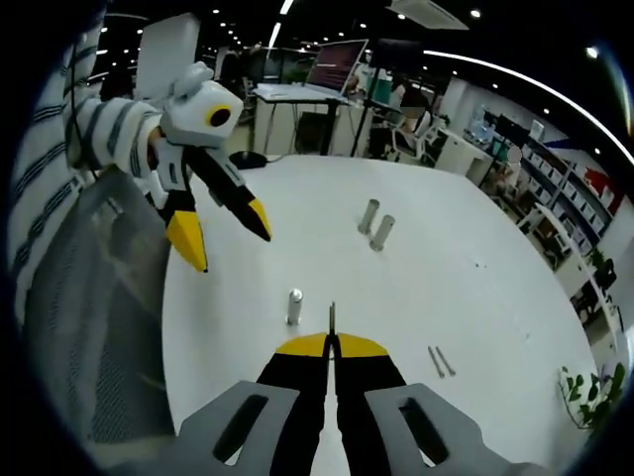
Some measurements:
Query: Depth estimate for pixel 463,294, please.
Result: 32.0 centimetres.
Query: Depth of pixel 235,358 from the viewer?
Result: 18.9 centimetres.
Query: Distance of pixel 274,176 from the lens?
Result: 47.0 centimetres.
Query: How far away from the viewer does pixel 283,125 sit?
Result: 178.1 centimetres.
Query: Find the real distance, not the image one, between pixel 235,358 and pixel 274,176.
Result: 40.0 centimetres.
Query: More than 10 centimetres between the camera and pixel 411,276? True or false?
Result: True.
